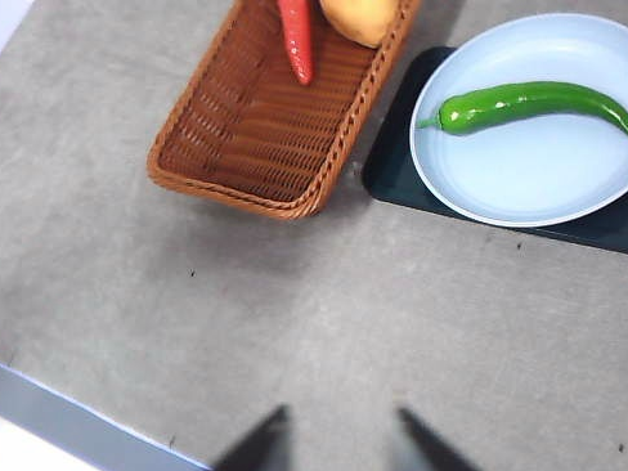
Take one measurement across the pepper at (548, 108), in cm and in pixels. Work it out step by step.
Real span ≈ 14.2 cm
Edge pixels: (441, 106), (627, 110)
Apparent span = √((627 - 441)² + (110 - 106)²) = 186 px
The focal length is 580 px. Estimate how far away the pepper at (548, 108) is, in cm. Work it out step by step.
Depth = focal length × real span / apparent span = 580 × 14.2 / 186 = 44.3 cm
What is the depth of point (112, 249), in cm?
60.3
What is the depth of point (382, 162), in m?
0.527
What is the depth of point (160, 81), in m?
0.672
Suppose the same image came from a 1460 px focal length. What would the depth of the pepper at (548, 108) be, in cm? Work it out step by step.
Depth = focal length × real span / apparent span = 1460 × 14.2 / 186 = 111.5 cm
